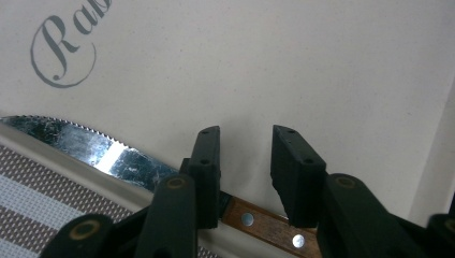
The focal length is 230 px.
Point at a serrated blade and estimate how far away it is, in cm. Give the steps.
Position in the image: (93, 147)
Endpoints: (81, 160), (95, 131)
Size in the image = √((95 − 81)² + (160 − 131)²) = 32 px
True size ≈ 1.5 cm
Distance from the camera = focal length × true size ÷ size in the image = 230 × 1.5 ÷ 32 = 10.8 cm
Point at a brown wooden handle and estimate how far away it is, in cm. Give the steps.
Position in the image: (270, 229)
Endpoints: (269, 243), (280, 217)
Size in the image = √((280 − 269)² + (243 − 217)²) = 28 px
True size ≈ 1.3 cm
Distance from the camera = focal length × true size ÷ size in the image = 230 × 1.3 ÷ 28 = 10.7 cm
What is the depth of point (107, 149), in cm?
11.0
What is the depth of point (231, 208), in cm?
10.7
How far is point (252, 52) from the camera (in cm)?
13.1
